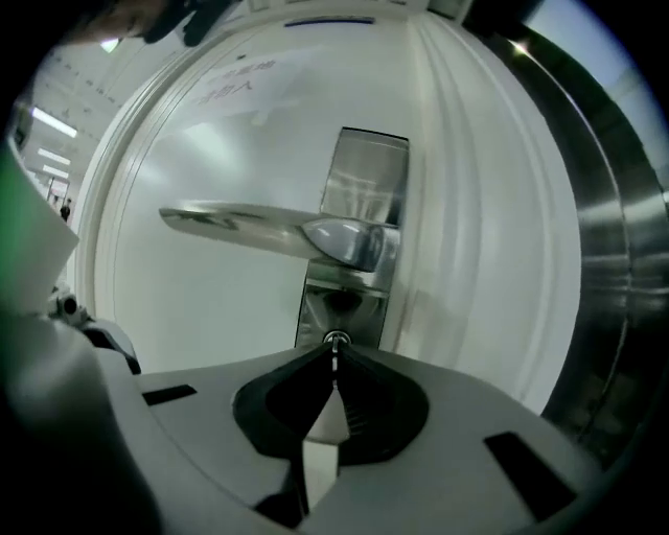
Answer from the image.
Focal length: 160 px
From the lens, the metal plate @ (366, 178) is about 12.0 cm away.
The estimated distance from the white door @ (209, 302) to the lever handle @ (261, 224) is 12.9 cm.
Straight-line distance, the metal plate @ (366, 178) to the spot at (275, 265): 10.5 cm.
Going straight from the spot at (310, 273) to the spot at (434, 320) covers 9.4 cm.
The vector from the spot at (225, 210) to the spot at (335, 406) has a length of 17.5 cm.
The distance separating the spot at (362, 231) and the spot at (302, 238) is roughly 2.4 cm.
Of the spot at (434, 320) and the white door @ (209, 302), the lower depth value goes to the spot at (434, 320).
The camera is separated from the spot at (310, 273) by 11.6 cm.
